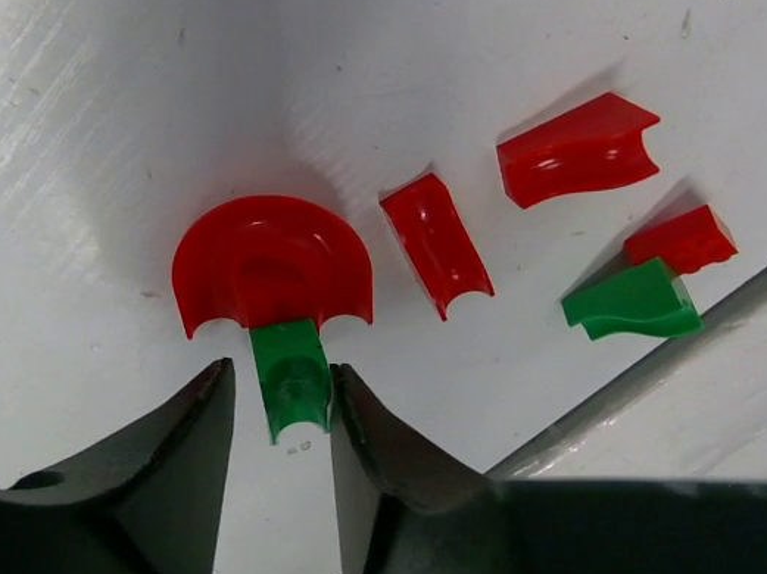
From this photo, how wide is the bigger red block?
0.8 inches.

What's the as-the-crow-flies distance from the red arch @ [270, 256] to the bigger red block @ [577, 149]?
3.1 inches.

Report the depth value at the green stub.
5.2 inches.

